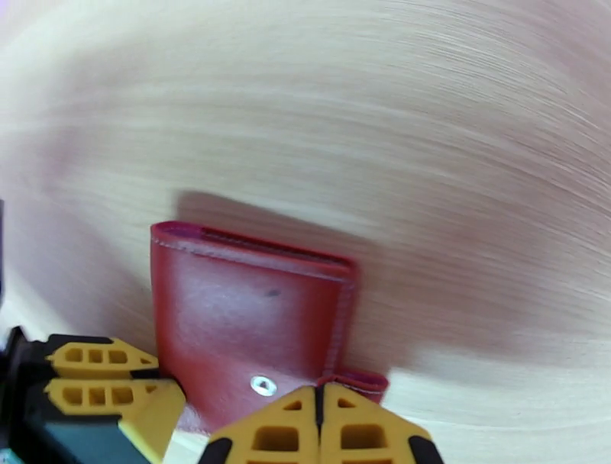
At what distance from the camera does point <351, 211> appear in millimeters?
100

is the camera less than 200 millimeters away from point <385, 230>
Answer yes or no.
Yes

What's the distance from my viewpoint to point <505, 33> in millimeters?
73

